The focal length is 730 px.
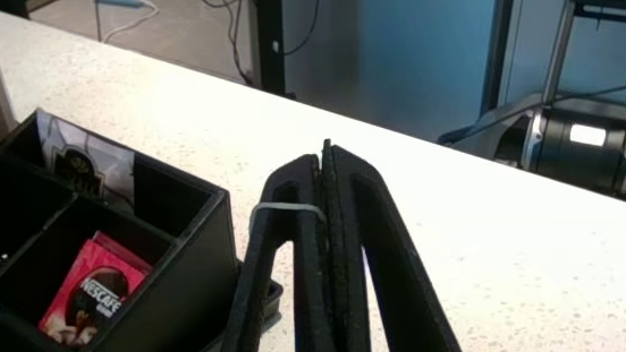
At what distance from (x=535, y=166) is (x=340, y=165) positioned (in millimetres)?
1150

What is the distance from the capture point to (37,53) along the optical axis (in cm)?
72.8

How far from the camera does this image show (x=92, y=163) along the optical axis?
0.44 m

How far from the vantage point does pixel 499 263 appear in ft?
1.58

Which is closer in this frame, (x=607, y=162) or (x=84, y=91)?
(x=84, y=91)

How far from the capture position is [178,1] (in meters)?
2.62

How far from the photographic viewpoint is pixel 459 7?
1.61m

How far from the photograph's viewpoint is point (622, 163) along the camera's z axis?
3.724 ft

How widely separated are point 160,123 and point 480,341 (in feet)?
1.06

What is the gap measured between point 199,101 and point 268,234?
54.4 cm

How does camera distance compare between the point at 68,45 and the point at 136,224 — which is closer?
the point at 136,224

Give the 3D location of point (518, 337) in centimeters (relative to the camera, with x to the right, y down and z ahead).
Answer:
(11.9, 9.5, 43.4)

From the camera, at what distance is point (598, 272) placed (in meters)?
0.47

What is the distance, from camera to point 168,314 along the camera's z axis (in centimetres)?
38.7

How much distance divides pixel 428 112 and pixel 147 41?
1058 millimetres

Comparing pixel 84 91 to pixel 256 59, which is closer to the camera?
pixel 84 91

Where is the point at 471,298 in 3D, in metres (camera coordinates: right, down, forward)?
(0.097, 0.076, 0.459)
